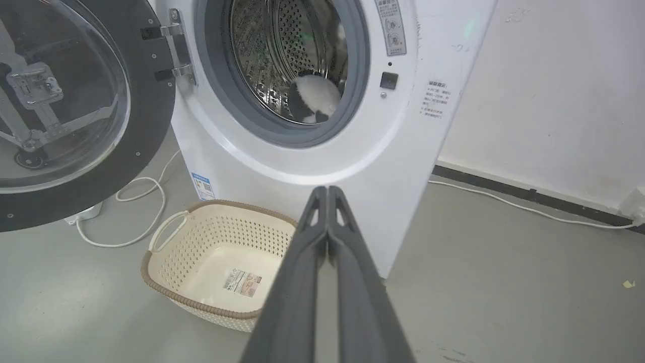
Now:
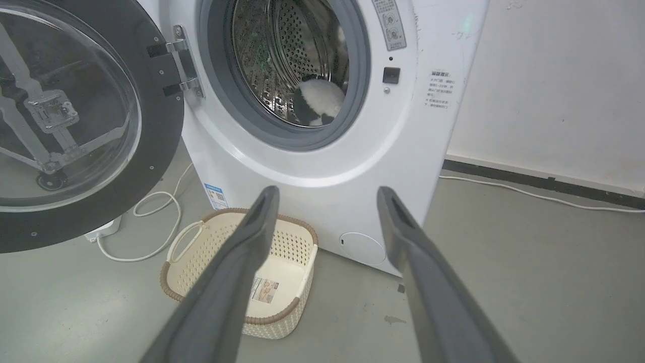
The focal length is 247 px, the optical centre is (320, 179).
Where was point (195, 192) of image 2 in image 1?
[181, 181]
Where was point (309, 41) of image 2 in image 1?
[308, 35]
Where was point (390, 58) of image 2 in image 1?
[389, 63]
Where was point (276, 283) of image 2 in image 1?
[259, 277]
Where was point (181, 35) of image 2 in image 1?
[177, 19]
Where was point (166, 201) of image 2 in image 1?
[150, 187]
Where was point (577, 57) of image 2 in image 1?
[569, 75]
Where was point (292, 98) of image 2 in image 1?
[286, 91]
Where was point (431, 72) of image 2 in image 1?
[428, 82]
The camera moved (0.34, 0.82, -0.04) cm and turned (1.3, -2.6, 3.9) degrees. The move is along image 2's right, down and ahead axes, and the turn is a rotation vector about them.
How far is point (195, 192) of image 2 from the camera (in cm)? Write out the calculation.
Same point in image 1: (181, 181)
Lens distortion: small
Corrected for the turn = (181, 181) rotated by (-1.3, 2.6, -3.9) degrees = (196, 195)
Parallax in y = 195 - 192 = 3 px, too small to triangulate
Depth ~ 93.0 cm
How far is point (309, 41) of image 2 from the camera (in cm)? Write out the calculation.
Same point in image 1: (308, 35)
Lens distortion: small
Corrected for the turn = (308, 35) rotated by (-1.3, 2.6, -3.9) degrees = (310, 43)
Parallax in y = 43 - 41 = 2 px, too small to triangulate
Depth ~ 71.9 cm
